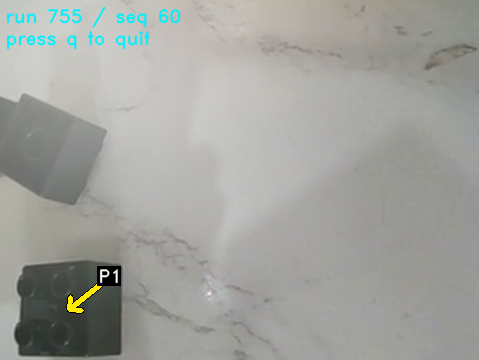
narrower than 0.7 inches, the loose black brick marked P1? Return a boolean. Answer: false
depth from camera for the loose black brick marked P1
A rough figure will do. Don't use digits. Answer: eight inches
